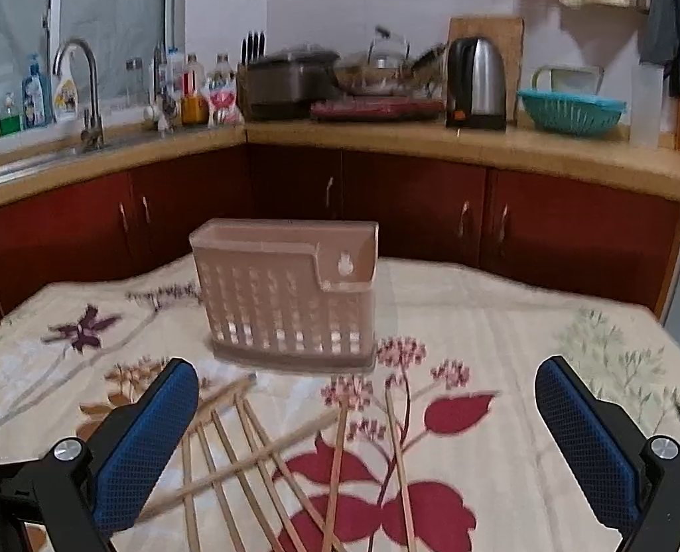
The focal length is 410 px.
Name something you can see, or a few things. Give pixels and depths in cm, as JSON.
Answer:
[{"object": "pinkish slotted plastic utensil holder", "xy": [288, 305], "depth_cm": 40.1}, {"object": "floral-cloth tabletop", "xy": [534, 351], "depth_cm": 44.0}]

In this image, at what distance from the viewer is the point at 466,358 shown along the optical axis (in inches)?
17.40

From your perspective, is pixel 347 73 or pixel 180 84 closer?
pixel 347 73

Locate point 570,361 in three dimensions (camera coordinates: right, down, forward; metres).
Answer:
(0.264, 0.104, 0.414)

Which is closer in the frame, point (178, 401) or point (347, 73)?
point (178, 401)

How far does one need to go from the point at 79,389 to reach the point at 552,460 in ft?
1.624

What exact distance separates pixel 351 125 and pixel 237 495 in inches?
34.89

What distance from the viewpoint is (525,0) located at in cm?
95.0

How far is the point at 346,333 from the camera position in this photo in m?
0.409

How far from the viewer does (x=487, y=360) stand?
435 millimetres

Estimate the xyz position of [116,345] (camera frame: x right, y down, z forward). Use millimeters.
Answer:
(-295, 95, 477)

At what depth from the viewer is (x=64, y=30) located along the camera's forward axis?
1126mm

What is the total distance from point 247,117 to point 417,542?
1.375 metres

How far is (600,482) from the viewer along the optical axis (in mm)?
69

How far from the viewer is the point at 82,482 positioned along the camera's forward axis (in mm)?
65

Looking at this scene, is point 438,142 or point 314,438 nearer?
point 314,438

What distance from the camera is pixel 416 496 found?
11.22 inches

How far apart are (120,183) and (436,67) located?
0.927m
